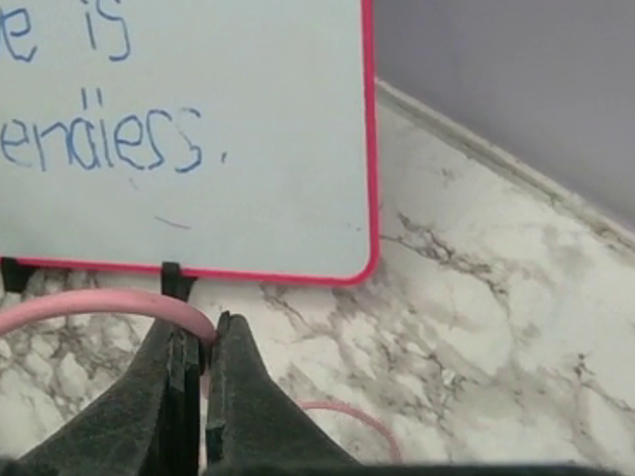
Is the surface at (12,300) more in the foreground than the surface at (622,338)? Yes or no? no
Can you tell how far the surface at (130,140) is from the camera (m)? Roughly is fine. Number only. 0.54
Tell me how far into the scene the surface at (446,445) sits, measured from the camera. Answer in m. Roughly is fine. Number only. 0.48
